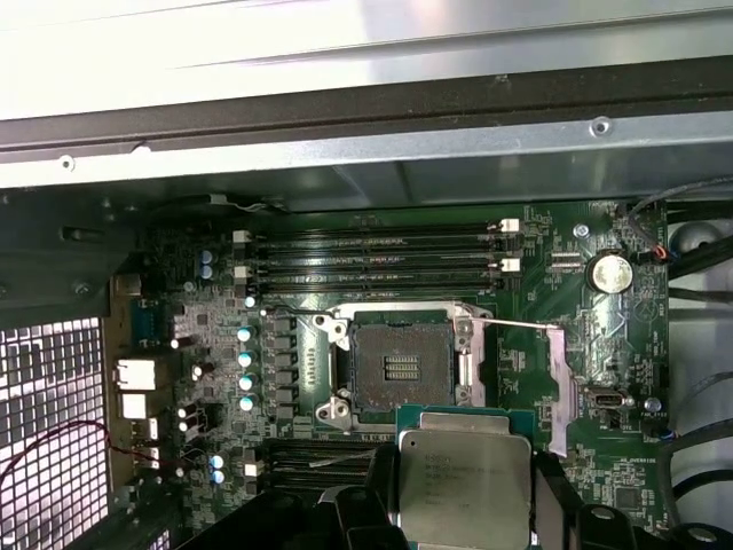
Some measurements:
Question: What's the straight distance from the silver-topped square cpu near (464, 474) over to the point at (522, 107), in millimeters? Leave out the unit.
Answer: 110

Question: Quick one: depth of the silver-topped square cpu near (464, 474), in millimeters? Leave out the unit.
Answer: 144

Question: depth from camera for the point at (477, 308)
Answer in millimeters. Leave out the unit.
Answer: 253

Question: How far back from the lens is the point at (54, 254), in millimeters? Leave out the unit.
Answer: 192

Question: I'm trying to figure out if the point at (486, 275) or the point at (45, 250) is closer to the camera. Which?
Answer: point at (45, 250)

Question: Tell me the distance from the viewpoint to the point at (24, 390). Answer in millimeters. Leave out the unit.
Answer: 202

